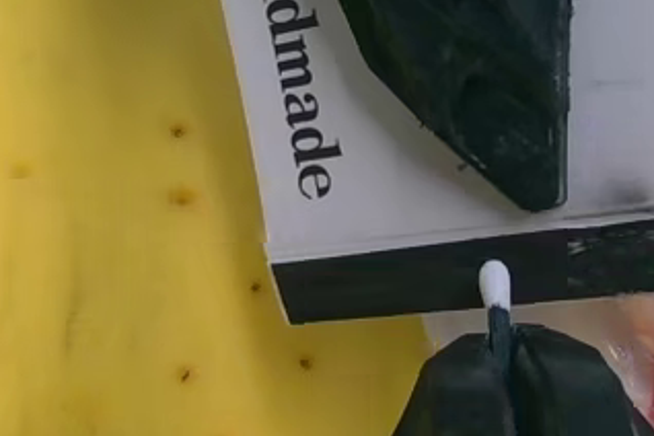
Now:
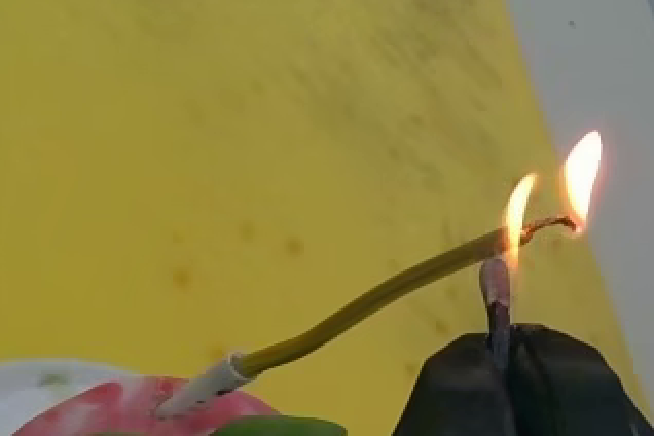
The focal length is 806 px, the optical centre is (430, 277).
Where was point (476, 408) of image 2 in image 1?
on the gripper
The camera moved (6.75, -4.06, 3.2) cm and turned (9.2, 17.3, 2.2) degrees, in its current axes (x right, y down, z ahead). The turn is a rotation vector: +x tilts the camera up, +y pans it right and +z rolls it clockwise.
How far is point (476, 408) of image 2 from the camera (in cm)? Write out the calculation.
In image 1: it moves with the camera, so can't triangulate
Estimated depth ≈ 7.5 cm
